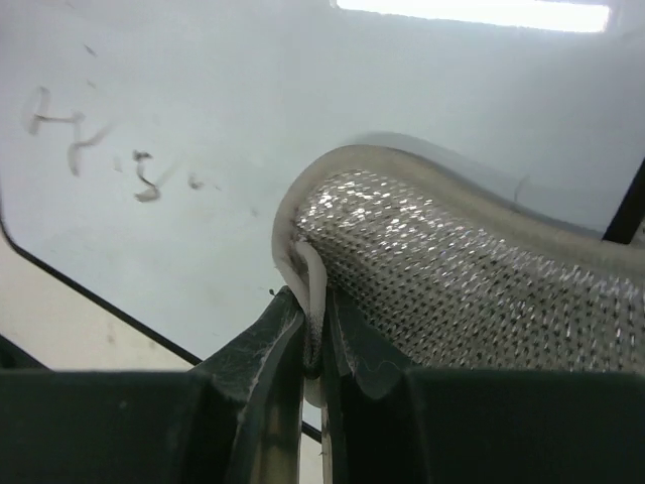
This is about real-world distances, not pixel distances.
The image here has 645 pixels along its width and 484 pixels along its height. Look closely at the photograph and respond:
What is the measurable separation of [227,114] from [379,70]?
0.203 feet

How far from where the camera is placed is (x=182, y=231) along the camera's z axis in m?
0.194

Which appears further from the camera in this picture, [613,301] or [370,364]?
[613,301]

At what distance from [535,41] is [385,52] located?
0.136 feet

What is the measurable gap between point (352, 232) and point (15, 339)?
0.306m

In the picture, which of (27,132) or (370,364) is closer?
(370,364)

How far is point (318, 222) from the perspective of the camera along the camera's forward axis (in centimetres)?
13.2

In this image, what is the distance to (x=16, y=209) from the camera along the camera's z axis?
0.262 meters

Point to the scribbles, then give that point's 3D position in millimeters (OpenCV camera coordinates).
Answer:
(90, 141), at (-112, -48, 208)

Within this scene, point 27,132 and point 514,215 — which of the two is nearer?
point 514,215

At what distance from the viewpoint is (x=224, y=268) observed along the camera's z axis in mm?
189

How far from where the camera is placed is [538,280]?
0.364ft

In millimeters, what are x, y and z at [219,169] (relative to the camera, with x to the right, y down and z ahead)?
(-41, -29, 175)

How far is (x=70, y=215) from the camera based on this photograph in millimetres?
235

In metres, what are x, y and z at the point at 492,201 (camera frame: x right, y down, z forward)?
(0.050, -0.012, 0.129)

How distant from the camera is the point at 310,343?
11.1 cm

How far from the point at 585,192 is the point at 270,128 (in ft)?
0.335

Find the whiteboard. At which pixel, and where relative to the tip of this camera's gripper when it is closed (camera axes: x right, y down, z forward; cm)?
(300, 91), offset (-0.4, -6.9, -0.1)

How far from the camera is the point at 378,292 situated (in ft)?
0.409
